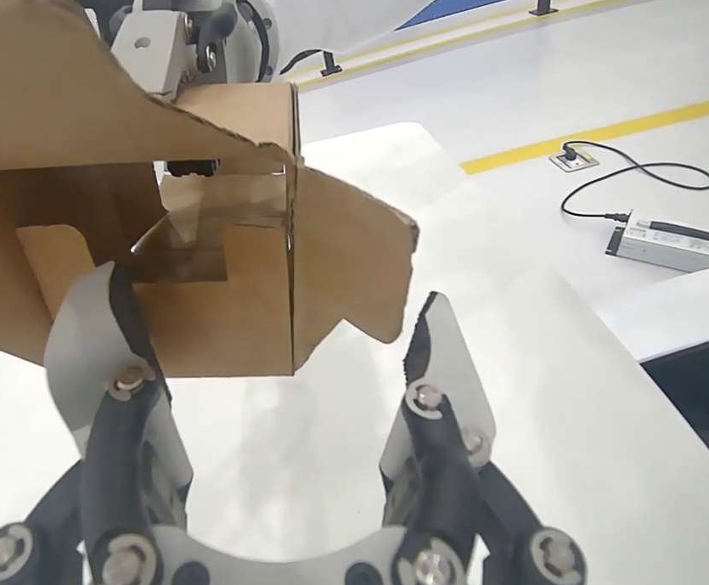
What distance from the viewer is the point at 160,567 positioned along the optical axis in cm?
5.4

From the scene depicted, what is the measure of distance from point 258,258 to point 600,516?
0.238 metres

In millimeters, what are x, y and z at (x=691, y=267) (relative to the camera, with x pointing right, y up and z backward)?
(850, 65, -1133)

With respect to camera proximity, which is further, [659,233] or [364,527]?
[659,233]

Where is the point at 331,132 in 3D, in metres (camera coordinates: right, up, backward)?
(-0.119, 0.841, -2.141)

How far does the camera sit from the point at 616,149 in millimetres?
1608

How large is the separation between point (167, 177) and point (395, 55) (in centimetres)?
320.7

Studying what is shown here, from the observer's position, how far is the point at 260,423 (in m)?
0.289

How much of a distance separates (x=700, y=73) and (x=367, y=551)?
259.1 cm

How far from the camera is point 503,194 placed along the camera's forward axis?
60.36 inches

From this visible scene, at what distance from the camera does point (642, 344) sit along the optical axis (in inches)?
23.30

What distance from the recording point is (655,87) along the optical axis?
1.897 meters

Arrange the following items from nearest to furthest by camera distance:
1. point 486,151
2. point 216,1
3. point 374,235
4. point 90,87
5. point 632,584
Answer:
point 90,87 < point 374,235 < point 216,1 < point 632,584 < point 486,151

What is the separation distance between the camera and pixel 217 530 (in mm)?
236

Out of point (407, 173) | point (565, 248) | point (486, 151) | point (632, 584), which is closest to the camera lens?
point (632, 584)

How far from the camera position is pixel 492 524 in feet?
0.254

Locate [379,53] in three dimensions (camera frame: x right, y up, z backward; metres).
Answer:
(0.180, 1.722, -2.978)

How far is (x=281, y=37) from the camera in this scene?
0.270 meters

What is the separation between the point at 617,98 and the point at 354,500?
221.1cm

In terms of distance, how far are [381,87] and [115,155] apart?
2718 millimetres

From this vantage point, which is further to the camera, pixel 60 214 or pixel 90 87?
pixel 60 214

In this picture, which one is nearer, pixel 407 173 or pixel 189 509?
pixel 189 509

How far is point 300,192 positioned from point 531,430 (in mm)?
240
